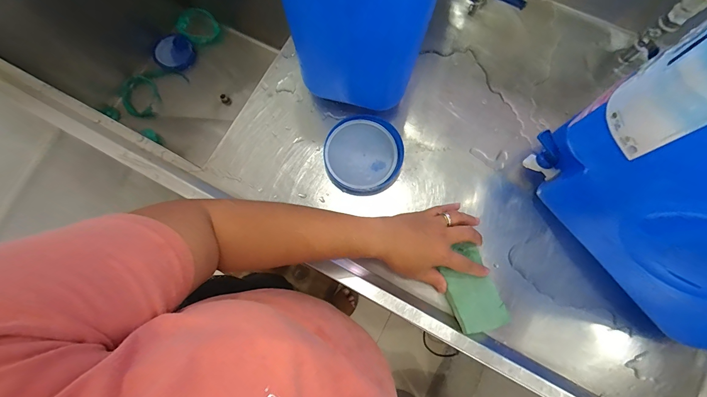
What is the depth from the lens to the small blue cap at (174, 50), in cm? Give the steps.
Opposite edges: (152, 53), (196, 53)
Real size parallel to the image plane ≈ 13.4 cm
Size in the image = 196 - 152 = 44 px
Focal length ≈ 320 px
Depth = focal length * real size / size in the image = 320 * 13.4 / 44 = 97.5 cm
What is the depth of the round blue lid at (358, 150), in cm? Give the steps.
Opposite edges: (323, 155), (404, 155)
Real size parallel to the image plane ≈ 12.7 cm
Size in the image = 404 - 323 = 81 px
Depth = focal length * real size / size in the image = 320 * 12.7 / 81 = 50.2 cm
